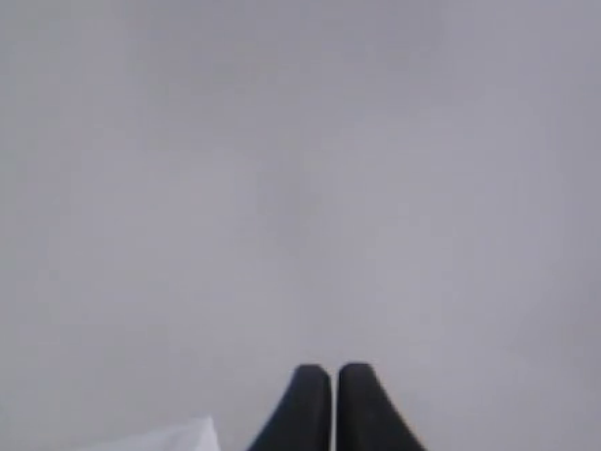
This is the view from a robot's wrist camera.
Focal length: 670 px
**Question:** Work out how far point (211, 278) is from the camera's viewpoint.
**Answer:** Point (211, 278) sits about 651mm away.

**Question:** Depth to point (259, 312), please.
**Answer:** I'd say 650mm.

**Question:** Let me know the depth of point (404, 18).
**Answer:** 632mm or so.

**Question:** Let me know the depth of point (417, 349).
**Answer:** 648mm from the camera.

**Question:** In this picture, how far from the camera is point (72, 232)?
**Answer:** Depth: 652mm.

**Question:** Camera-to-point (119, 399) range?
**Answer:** I'd say 655mm.

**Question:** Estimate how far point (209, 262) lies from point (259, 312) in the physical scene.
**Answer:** It comes to 68mm.

